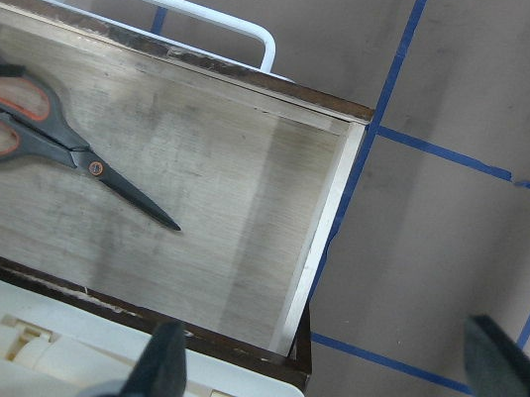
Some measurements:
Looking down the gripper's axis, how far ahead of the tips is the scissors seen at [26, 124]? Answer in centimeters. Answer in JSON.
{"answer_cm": 20.7}

